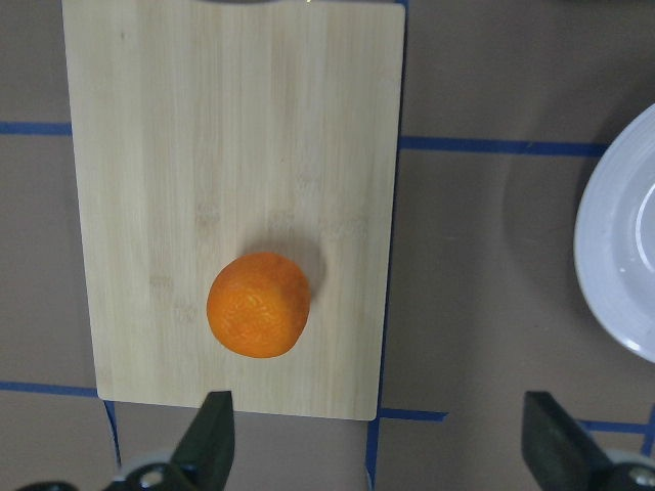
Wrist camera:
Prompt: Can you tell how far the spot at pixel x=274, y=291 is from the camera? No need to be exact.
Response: 32 centimetres from the camera.

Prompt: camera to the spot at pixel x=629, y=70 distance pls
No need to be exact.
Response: 33 centimetres.

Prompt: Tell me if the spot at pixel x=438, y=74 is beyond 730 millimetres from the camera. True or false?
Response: false

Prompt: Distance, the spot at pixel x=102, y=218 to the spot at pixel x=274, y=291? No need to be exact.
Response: That's roughly 16 centimetres.

